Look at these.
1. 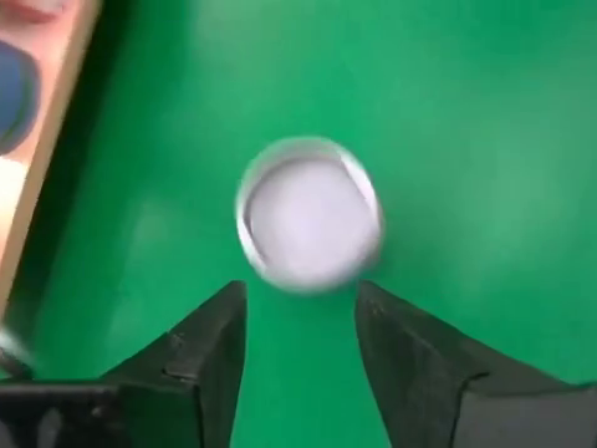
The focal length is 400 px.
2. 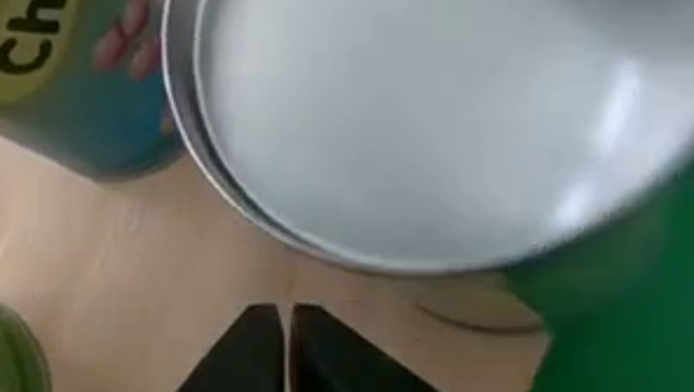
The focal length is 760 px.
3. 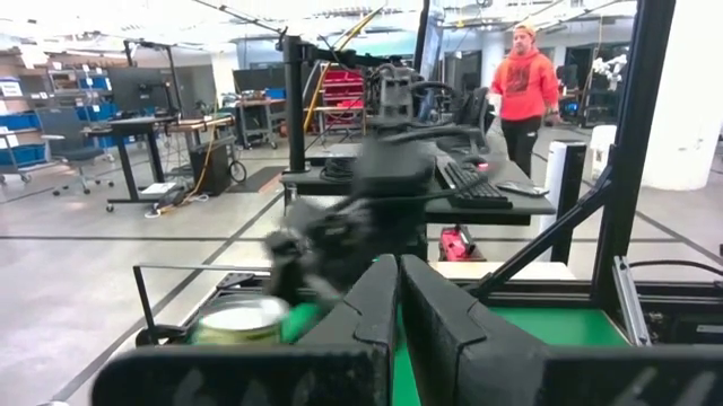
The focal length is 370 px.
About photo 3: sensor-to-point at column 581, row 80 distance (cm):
487.0
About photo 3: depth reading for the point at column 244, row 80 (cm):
532.3
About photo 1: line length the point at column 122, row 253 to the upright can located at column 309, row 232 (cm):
13.1
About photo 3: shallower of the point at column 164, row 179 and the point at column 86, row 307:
point at column 86, row 307
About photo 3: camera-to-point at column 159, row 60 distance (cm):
500.8
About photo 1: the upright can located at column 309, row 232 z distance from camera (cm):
17.1
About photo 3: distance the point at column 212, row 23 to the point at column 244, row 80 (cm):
82.5
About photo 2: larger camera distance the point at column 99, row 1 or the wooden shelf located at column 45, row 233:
wooden shelf located at column 45, row 233
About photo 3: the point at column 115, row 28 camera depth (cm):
483.8
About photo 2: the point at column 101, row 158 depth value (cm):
18.6
